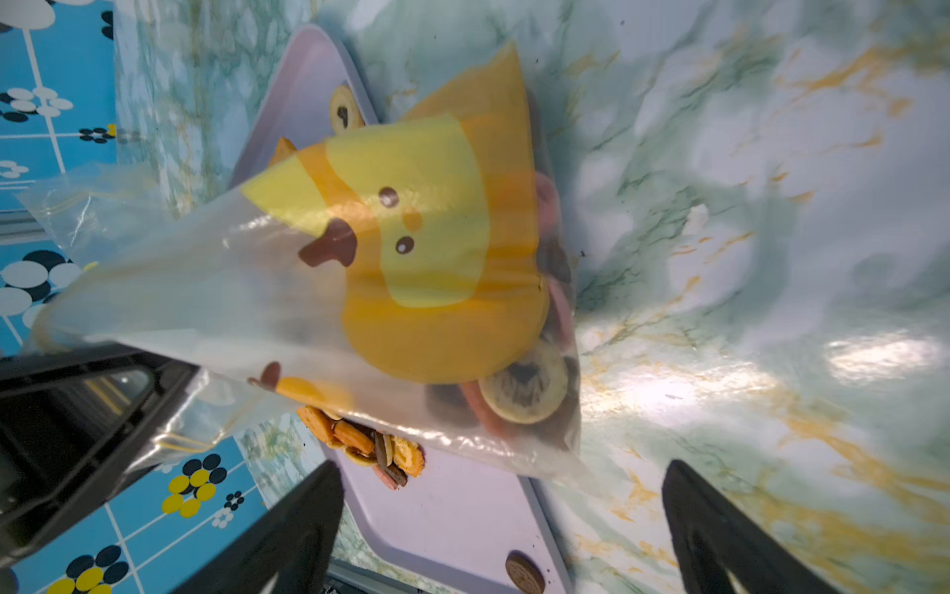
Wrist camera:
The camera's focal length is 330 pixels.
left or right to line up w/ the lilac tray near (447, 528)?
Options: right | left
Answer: left
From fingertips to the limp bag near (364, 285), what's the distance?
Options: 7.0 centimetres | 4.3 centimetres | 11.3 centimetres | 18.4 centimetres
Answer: 7.0 centimetres
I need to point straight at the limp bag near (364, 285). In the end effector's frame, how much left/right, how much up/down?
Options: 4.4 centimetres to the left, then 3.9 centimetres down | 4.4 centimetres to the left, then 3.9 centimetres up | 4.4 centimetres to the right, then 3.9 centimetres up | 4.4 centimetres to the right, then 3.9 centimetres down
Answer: 4.4 centimetres to the left, then 3.9 centimetres up
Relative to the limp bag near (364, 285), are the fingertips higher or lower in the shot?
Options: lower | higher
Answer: lower
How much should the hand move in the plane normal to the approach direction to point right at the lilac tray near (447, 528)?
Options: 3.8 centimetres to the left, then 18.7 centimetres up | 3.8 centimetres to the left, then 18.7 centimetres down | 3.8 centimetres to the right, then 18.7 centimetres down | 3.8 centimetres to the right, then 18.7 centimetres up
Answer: 3.8 centimetres to the left, then 18.7 centimetres down
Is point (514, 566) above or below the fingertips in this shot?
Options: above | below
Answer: below
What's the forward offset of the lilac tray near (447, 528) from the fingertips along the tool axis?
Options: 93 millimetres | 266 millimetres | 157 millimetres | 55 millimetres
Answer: 93 millimetres
